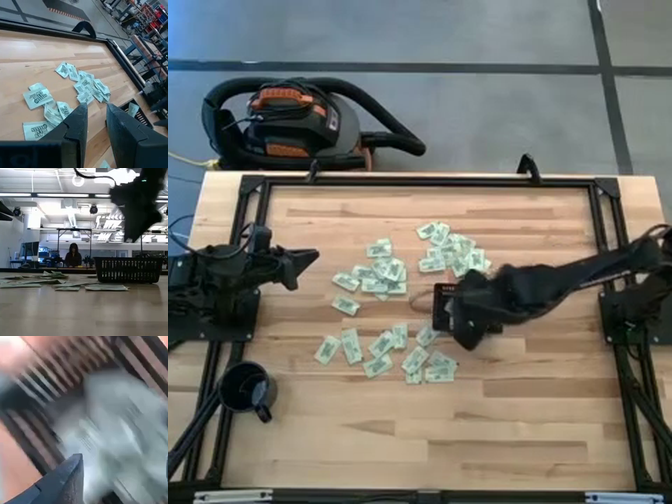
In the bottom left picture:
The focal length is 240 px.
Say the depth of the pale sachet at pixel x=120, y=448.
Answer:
20.1 cm.
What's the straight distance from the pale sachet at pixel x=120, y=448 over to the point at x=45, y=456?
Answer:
6.4 cm.
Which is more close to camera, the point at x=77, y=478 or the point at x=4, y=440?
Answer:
The point at x=77, y=478.
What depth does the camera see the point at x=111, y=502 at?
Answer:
19.8 cm.
